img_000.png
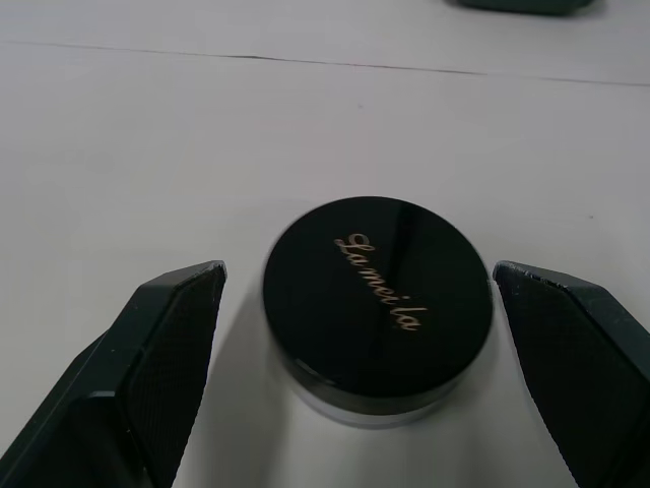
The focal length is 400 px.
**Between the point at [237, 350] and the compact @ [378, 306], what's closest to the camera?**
Of the two, the point at [237, 350] and the compact @ [378, 306], the one nearest the camera is the compact @ [378, 306].

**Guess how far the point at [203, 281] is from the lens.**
In this image, the depth of the point at [203, 281] is roughly 8.3cm.

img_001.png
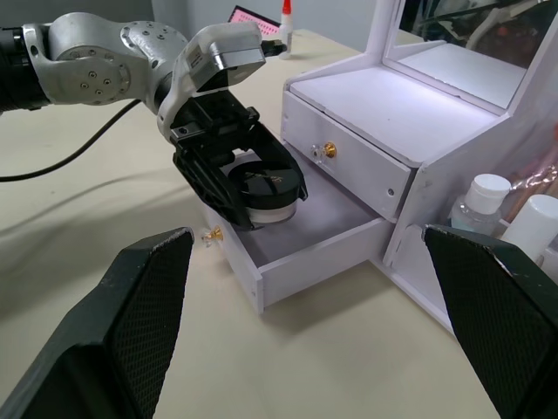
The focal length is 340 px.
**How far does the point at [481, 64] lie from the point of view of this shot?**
The scene depth at the point at [481, 64] is 38.4cm.

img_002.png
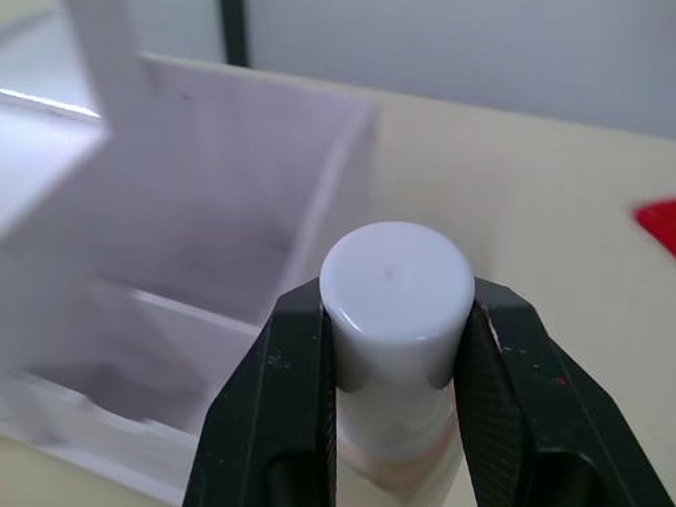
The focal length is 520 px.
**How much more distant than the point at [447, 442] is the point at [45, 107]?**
The camera's distance to the point at [45, 107] is greater than its distance to the point at [447, 442] by 19.7cm.

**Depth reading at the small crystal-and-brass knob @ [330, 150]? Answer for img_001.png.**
The camera sees the small crystal-and-brass knob @ [330, 150] at a depth of 29.7cm.

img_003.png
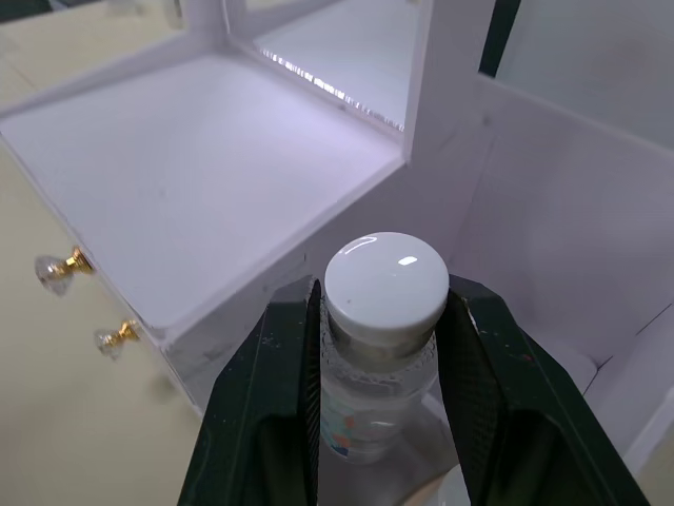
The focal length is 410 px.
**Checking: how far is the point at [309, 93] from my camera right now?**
From the viewpoint of this photo, the point at [309, 93] is 21.4cm away.

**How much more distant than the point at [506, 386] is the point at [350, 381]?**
Subtracting the depth of the point at [506, 386] from that of the point at [350, 381] gives 3.3cm.

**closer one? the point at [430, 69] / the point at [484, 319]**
Between the point at [430, 69] and the point at [484, 319], the one closer to the camera is the point at [484, 319].

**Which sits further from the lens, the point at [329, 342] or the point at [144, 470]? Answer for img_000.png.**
As for the point at [144, 470] and the point at [329, 342], the farther away is the point at [329, 342].

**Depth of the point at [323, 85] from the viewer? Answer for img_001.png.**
The distance between the lens and the point at [323, 85] is 33.1cm.

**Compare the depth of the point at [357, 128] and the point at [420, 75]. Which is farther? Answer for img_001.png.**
Of the point at [357, 128] and the point at [420, 75], the one farther from the camera is the point at [420, 75].

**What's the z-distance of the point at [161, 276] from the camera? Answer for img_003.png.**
The camera's distance to the point at [161, 276] comes out to 13.7cm.

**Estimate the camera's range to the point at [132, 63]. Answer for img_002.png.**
The point at [132, 63] appears at a camera distance of 25.0cm.

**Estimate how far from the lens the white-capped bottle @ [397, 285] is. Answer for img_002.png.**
In camera coordinates, the white-capped bottle @ [397, 285] has a depth of 8.3cm.

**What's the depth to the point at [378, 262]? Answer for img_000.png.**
Seen from the camera, the point at [378, 262] lies at a depth of 9.6cm.

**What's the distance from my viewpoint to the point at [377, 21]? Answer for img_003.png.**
Relative to the camera, the point at [377, 21] sits at a depth of 26.4cm.

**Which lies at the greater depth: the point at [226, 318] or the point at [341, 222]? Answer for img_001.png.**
Of the point at [226, 318] and the point at [341, 222], the one sitting further away is the point at [341, 222].

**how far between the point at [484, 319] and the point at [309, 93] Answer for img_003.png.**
Measured point to point, the point at [484, 319] and the point at [309, 93] are 17.4cm apart.

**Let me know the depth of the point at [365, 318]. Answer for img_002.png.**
The point at [365, 318] appears at a camera distance of 7.8cm.

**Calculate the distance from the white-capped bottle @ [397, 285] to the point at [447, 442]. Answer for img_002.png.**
A straight line from the white-capped bottle @ [397, 285] to the point at [447, 442] would be 3.8cm long.

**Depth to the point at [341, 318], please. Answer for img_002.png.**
The point at [341, 318] has a depth from the camera of 7.9cm.

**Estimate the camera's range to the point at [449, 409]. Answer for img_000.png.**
The range from the camera to the point at [449, 409] is 10.1cm.

